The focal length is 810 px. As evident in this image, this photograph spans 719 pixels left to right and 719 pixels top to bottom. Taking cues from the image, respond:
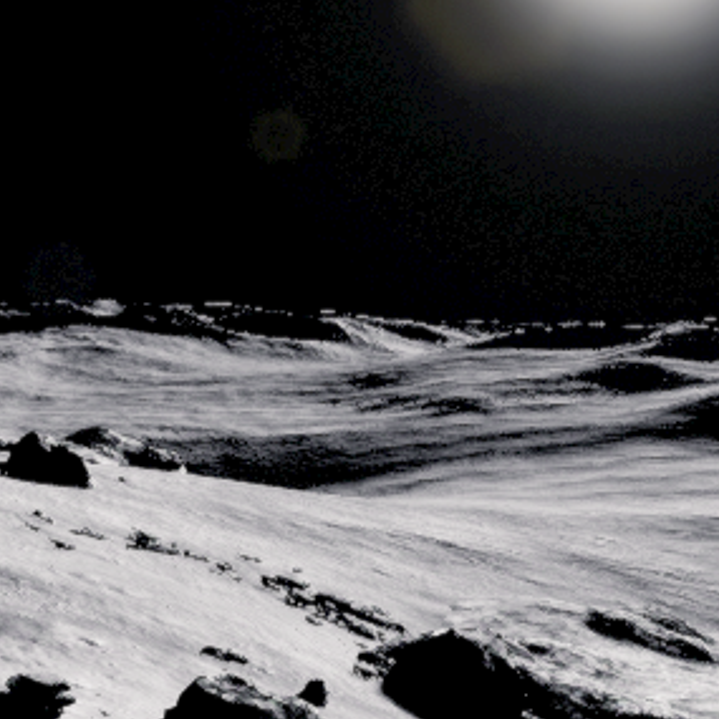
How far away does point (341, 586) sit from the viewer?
40119mm

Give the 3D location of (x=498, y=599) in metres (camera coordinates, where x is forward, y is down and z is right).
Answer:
(42.53, 10.57, 5.62)

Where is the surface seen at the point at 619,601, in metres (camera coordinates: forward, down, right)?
(50.66, 12.22, 12.83)

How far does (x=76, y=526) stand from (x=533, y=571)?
95.2 ft

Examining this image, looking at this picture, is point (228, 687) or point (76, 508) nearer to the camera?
point (228, 687)

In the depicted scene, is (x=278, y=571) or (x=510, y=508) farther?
(x=510, y=508)

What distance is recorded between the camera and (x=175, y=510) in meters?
49.4

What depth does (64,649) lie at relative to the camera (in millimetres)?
17512

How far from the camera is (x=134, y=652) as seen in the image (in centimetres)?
1862

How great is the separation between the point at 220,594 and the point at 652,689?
14.0m

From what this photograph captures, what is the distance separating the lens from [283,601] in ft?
110

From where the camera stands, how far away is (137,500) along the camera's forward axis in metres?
50.2

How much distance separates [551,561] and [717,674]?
22.4 m

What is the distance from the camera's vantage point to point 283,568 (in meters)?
40.3

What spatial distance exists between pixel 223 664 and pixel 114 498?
3118 cm

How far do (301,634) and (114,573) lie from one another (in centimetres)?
628

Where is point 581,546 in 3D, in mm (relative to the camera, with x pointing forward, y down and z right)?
(65067, 12261, 14309)

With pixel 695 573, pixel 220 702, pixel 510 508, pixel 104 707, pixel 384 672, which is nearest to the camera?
pixel 220 702

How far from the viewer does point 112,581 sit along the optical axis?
26272 mm

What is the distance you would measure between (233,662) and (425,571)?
28900 mm

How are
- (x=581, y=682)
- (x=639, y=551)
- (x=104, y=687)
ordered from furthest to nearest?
(x=639, y=551) > (x=581, y=682) > (x=104, y=687)

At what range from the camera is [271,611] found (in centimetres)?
3031

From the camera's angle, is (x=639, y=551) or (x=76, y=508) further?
(x=639, y=551)
